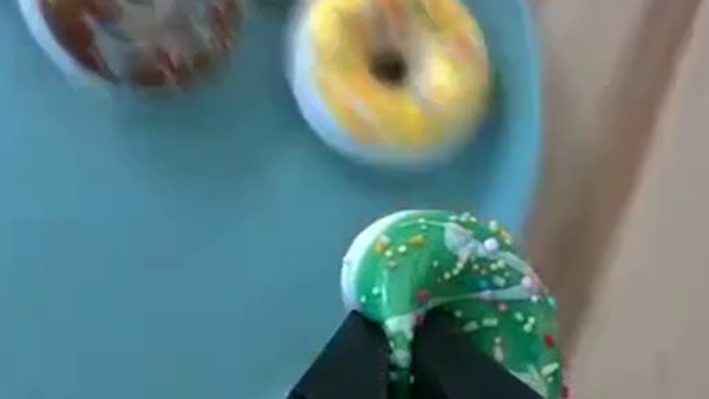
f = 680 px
Prompt: I'd like the distance from the camera to the spot at (3, 219).
Response: I'd say 0.147 m.

Prompt: Estimate how far from the lens the spot at (30, 61) is.
Response: It's 0.157 m away.

Prompt: what depth is the spot at (229, 358) at
Response: Approximately 0.149 m.

Prompt: How much distance lies between the spot at (30, 61) and the spot at (350, 71), point to point?
Response: Around 0.075 m, point to point.

